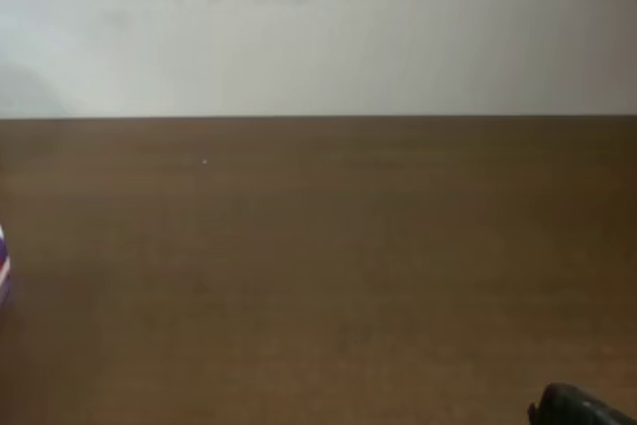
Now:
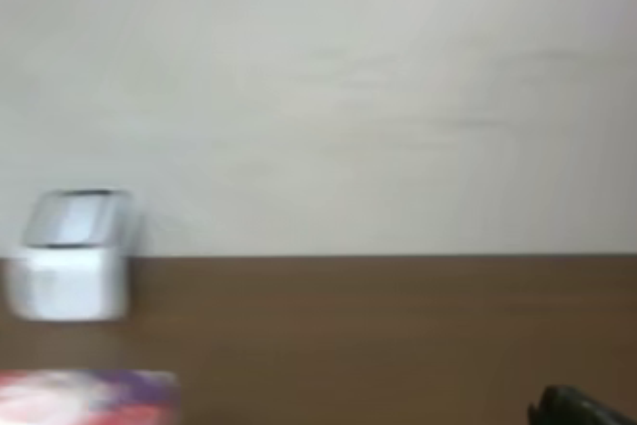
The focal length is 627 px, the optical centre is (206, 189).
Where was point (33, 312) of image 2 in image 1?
out of view
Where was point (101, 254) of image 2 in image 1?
out of view
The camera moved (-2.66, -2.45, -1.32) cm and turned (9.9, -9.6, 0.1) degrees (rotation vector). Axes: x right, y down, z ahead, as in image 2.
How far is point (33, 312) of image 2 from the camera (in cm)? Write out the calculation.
In image 1: out of view, so can't triangulate
Estimated depth ≈ 47.1 cm
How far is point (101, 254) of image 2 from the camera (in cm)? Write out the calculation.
In image 1: out of view, so can't triangulate
Estimated depth ≈ 45.0 cm
